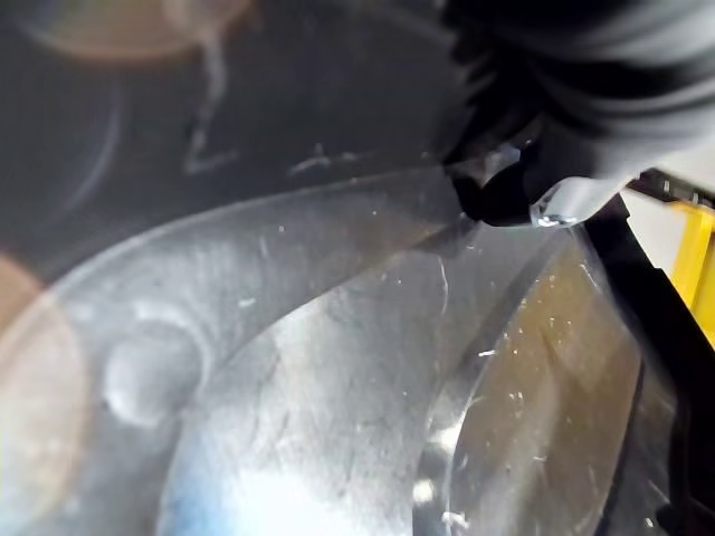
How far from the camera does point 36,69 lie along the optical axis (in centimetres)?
6.6

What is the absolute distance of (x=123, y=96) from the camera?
8.1cm

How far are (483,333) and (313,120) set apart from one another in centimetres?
13.4

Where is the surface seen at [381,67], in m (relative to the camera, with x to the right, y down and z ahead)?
(0.005, -0.065, 0.105)

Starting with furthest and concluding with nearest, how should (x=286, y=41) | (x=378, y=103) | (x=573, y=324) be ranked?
(x=573, y=324)
(x=378, y=103)
(x=286, y=41)

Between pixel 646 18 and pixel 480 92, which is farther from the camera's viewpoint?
pixel 480 92

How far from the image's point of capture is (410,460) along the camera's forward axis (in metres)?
0.133

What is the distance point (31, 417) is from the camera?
0.090 meters

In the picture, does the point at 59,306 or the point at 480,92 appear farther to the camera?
the point at 480,92

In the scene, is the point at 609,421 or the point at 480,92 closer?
the point at 480,92

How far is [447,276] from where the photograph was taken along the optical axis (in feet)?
0.569

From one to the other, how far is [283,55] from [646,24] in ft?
0.278

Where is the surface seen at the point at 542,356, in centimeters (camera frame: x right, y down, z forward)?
(10.3, 4.7, 19.8)

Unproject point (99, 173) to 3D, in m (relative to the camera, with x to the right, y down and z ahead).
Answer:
(-0.070, -0.027, 0.089)

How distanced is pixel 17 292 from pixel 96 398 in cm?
3.6

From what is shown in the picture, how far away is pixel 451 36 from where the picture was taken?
4.29 inches

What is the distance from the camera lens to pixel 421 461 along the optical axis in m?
0.134

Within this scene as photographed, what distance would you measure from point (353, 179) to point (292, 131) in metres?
0.039

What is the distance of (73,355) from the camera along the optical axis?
10.0cm

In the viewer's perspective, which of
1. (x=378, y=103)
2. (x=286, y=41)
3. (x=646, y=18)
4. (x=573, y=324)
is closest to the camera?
(x=646, y=18)

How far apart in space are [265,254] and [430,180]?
0.288ft

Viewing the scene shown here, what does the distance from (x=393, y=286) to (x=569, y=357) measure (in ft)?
0.425

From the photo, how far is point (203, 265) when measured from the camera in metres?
0.118
